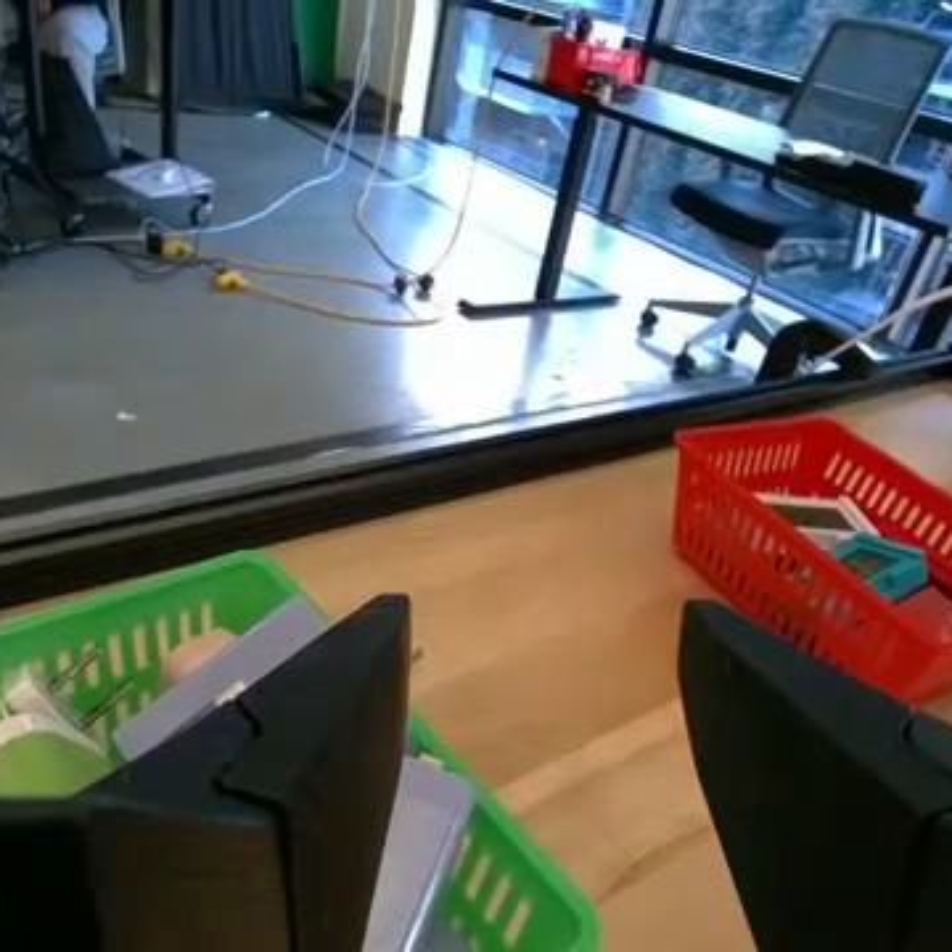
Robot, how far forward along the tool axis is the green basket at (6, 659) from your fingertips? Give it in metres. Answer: 0.096
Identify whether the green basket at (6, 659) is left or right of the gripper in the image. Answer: left
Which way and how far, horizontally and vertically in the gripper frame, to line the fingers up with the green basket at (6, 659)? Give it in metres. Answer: 0.129 to the left; 0.063 down
